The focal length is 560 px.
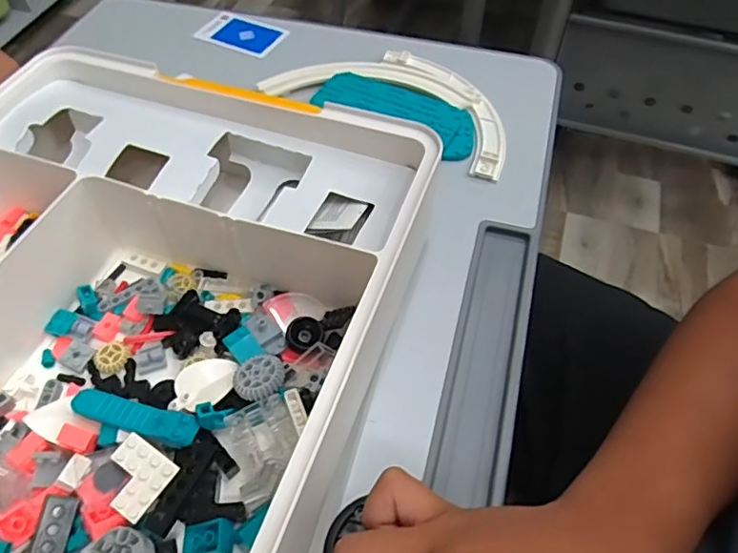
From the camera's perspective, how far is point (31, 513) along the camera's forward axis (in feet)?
0.905

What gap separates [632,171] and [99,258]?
4.442 ft

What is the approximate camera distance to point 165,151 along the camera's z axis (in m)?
0.377

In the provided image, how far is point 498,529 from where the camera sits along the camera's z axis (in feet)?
0.787

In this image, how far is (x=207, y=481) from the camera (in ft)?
0.959

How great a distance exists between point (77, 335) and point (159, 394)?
6.6 cm

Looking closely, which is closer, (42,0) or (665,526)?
(665,526)

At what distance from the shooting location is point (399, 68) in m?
0.526

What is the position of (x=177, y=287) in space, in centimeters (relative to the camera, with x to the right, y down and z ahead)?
(-12.4, 0.7, 36.7)

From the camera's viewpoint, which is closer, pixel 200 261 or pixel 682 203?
pixel 200 261

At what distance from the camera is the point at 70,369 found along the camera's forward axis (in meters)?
0.336

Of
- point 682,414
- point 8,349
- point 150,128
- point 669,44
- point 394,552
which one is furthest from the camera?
point 669,44

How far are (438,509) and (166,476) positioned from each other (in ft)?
0.447

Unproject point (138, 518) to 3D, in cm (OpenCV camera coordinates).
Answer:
(-11.2, 11.8, 27.6)

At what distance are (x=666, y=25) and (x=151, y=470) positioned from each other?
108.4 cm

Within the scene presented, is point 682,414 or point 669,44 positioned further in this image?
point 669,44

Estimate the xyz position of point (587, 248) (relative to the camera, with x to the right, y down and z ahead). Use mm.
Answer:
(457, -59, 1180)

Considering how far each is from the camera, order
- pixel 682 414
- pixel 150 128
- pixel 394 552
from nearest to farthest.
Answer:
pixel 394 552
pixel 682 414
pixel 150 128

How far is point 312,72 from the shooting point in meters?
0.524

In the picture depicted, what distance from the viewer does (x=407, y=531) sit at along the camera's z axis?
0.808 ft

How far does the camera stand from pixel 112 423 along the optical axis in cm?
30.0

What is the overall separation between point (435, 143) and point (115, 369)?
239mm

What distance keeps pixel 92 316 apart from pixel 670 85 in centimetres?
105.2
